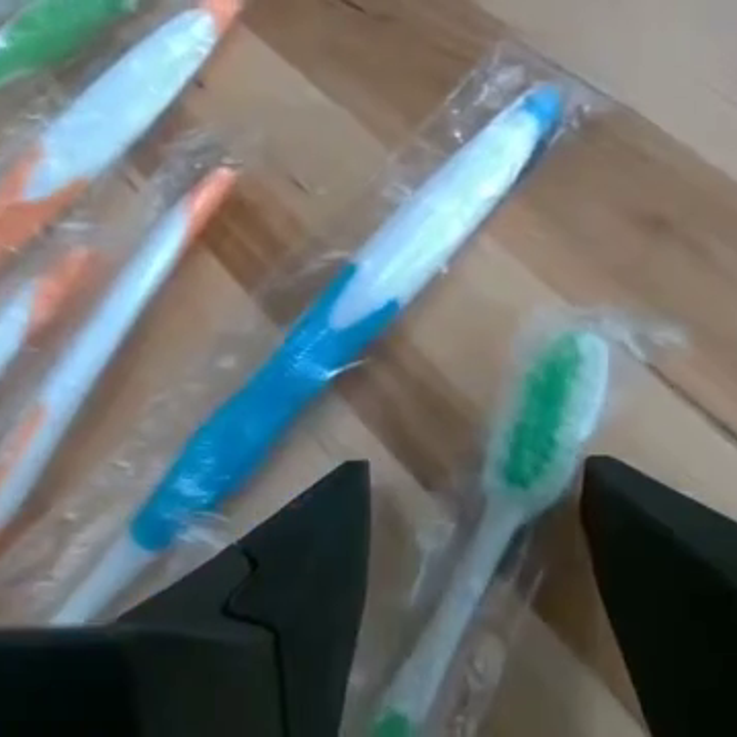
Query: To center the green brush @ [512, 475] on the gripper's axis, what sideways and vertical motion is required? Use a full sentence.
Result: To line the gripper up with the green brush @ [512, 475], it should move 4 millimeters right and 2 millimeters up.
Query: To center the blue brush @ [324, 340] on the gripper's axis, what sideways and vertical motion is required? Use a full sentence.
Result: To line the gripper up with the blue brush @ [324, 340], it should move 29 millimeters left and 18 millimeters up.
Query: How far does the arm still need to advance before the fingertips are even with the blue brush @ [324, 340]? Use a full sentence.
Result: Along the tool axis, the blue brush @ [324, 340] sits beyond the tool tip by 19 millimeters.
